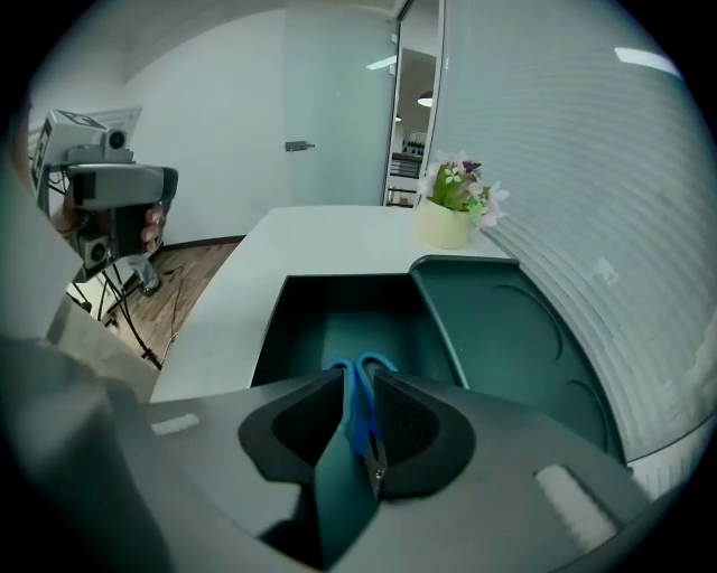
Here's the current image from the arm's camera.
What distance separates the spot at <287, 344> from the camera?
It's 5.8 in away.
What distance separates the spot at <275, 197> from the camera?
It's 54.6 in away.
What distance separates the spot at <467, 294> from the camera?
It's 5.3 in away.
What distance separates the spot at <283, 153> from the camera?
It's 45.4 in away.
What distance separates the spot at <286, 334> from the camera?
It's 5.7 in away.
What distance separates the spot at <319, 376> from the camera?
It's 3.8 in away.
